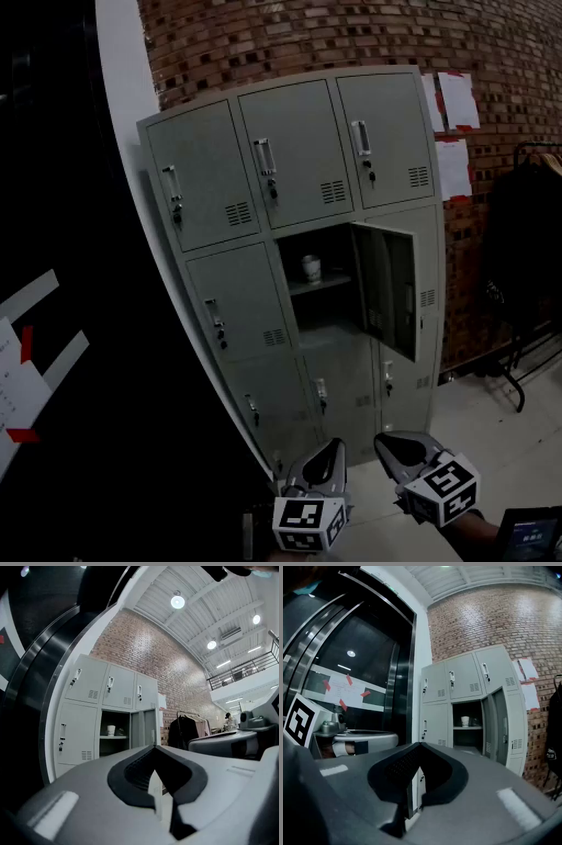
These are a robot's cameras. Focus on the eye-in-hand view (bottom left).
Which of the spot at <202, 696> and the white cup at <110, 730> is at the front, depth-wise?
That would be the white cup at <110, 730>.

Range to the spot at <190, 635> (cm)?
The depth is 306.6 cm.

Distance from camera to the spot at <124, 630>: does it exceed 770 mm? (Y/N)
Y

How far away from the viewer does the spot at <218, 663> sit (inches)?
Roughly 148.5 in.

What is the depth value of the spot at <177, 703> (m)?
I'd estimate 1.812 m.

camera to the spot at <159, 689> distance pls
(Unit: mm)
About 1619 mm from the camera.

